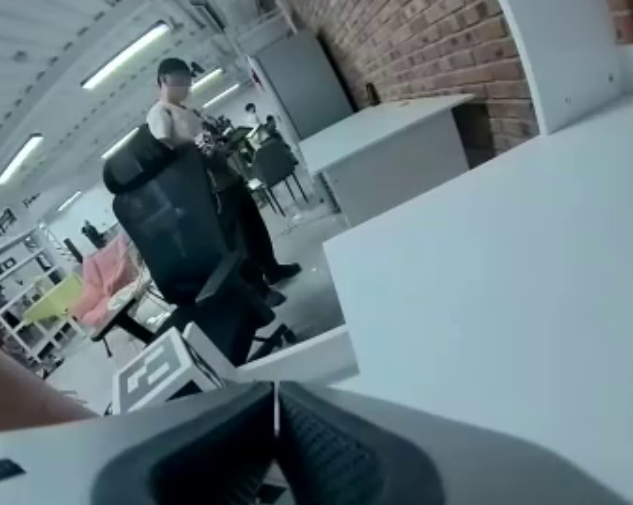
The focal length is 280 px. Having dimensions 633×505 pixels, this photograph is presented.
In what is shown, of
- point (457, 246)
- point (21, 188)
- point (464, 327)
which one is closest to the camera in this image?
point (464, 327)

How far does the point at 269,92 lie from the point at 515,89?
1872 millimetres

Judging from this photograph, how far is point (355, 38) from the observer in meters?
1.443

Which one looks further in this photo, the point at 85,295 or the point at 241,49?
the point at 241,49

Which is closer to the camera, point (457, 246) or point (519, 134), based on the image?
point (457, 246)

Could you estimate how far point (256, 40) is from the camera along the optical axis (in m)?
2.478

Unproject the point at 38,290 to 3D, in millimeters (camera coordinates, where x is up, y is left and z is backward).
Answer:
(-611, 4098, -3069)

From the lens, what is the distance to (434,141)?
2.937ft

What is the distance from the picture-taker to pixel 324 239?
2.263m

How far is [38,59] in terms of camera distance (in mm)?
1686

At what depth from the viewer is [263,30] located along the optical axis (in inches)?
96.20

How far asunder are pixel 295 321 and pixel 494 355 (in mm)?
1465

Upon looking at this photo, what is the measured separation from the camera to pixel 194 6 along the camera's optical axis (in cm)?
258.3

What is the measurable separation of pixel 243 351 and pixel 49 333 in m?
3.981

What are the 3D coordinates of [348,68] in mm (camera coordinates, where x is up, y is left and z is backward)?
(1335, -264, -1869)

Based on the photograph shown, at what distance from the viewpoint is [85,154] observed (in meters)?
3.089

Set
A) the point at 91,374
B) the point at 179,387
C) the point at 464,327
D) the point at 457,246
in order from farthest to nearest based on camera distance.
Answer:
the point at 91,374 → the point at 457,246 → the point at 464,327 → the point at 179,387

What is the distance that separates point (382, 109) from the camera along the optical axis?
140.4 centimetres

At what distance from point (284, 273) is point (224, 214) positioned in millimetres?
1069

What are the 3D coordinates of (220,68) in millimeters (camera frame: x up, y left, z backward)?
(2625, 1297, -3446)

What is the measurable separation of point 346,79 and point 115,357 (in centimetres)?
308.0

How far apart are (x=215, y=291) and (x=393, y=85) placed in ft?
4.578

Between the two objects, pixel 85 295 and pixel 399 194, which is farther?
pixel 85 295
